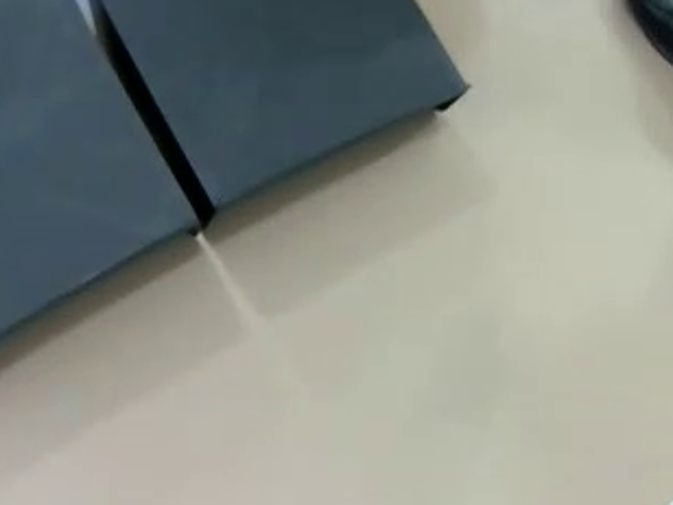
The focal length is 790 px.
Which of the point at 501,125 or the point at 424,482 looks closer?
the point at 424,482

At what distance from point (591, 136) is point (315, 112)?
254mm

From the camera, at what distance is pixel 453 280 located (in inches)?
22.91

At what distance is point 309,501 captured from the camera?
0.502 m

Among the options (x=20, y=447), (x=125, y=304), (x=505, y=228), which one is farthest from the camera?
(x=505, y=228)

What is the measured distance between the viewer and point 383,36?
22.77 inches

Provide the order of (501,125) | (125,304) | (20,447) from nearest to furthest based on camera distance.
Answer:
(20,447) → (125,304) → (501,125)

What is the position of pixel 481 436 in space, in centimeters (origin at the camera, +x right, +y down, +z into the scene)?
(10.0, 12.6, 53.3)

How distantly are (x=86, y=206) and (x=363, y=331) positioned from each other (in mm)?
209

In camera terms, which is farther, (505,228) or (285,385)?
(505,228)

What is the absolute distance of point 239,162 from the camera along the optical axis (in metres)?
0.529

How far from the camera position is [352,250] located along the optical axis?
584 millimetres

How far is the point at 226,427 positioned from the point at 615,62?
48.0 centimetres

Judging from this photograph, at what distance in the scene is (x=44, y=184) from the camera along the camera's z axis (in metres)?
0.492

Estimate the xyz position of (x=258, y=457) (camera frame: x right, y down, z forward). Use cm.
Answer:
(-5.2, 13.4, 51.1)

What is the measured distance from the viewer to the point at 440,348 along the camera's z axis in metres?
0.558

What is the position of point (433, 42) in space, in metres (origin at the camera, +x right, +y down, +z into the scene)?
(0.071, -0.160, 0.588)

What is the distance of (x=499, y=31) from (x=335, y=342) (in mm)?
334

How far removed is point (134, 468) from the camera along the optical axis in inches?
19.65

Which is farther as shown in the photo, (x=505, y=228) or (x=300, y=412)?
(x=505, y=228)

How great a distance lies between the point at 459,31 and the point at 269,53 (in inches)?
8.39

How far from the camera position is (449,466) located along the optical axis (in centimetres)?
52.1

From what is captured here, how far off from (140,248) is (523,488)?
0.995 feet
